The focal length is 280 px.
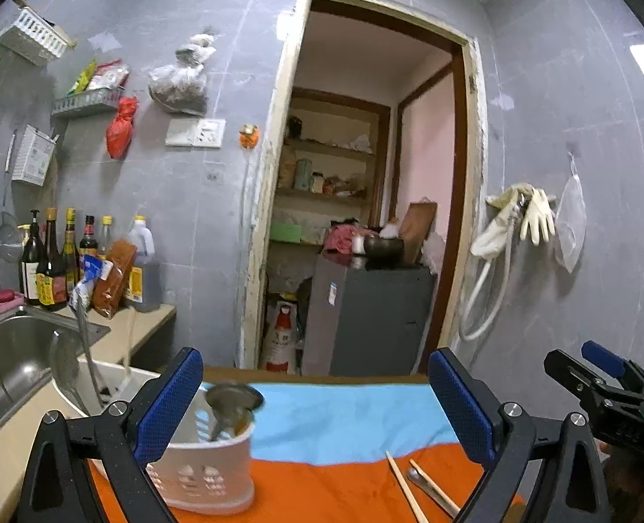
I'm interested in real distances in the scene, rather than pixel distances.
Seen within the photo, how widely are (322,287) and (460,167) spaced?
0.897 meters

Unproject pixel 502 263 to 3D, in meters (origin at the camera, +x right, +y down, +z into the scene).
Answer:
(0.632, 0.002, 0.813)

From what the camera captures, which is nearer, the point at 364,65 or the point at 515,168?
the point at 515,168

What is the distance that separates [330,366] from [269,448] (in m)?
1.005

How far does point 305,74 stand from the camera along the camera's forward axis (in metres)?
1.824

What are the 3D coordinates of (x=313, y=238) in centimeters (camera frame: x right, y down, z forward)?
(-6.1, -16.8, 204.2)

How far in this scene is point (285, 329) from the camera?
1.723 m

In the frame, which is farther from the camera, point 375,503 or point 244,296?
point 244,296

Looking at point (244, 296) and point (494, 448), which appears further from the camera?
point (244, 296)

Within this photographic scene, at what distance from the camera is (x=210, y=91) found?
656mm

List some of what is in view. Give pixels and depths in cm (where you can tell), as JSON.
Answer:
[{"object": "cloth", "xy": [334, 499], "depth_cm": 21.3}, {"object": "grey cabinet", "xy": [370, 320], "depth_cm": 123.5}, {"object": "metal utensil handle", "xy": [432, 490], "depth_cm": 22.3}, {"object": "open doorway", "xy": [370, 194], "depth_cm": 210.3}, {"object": "steel sink", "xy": [11, 364]}, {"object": "white perforated utensil holder", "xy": [204, 472], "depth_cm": 14.9}]

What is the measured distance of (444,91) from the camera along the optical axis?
127.2cm

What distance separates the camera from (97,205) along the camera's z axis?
2.069 feet

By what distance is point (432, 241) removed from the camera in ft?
3.909

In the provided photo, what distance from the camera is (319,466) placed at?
26.4cm

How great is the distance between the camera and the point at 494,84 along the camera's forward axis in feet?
2.630

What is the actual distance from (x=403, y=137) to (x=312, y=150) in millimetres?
710

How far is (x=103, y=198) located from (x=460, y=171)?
124.6 centimetres
